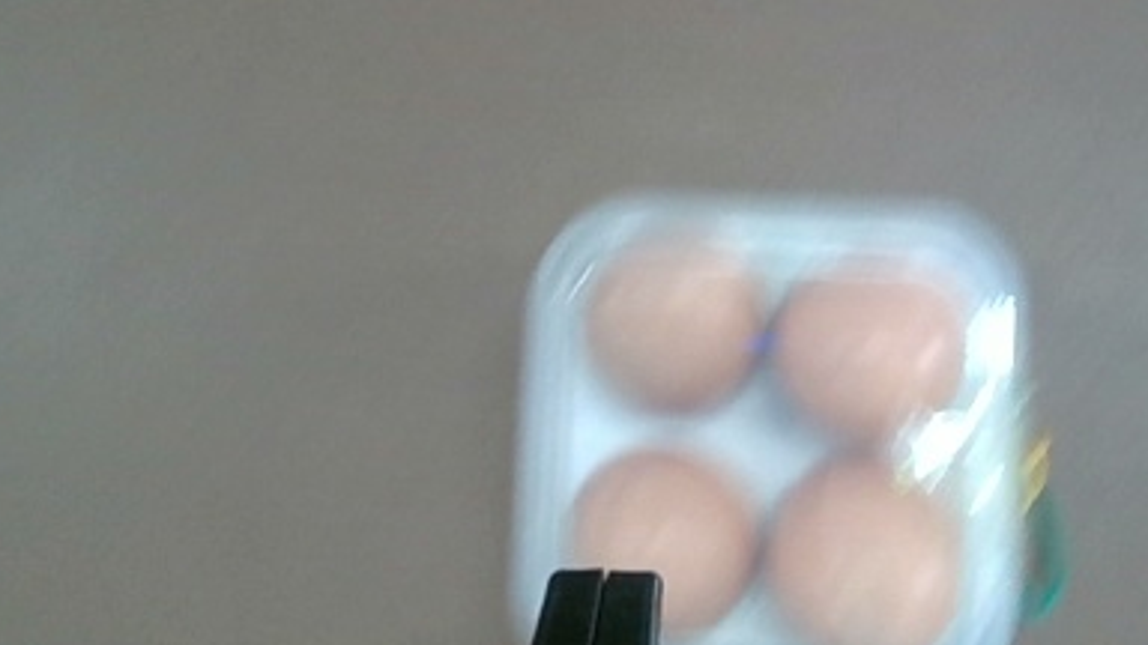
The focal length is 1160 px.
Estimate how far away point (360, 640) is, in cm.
27.8
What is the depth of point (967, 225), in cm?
28.4
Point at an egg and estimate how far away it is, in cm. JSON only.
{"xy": [665, 515], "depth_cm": 23.1}
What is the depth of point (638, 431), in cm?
25.3
